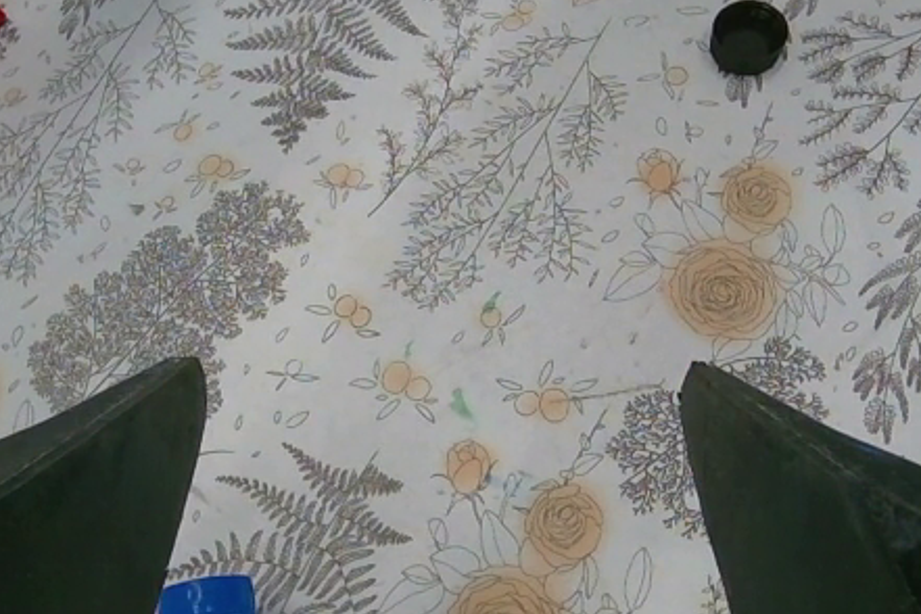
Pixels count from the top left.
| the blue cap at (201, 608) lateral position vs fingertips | 0.075 metres left |
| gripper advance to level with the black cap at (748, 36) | 0.215 metres |
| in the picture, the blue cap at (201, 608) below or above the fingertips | below |
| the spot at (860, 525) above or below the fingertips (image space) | below |
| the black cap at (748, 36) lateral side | right |
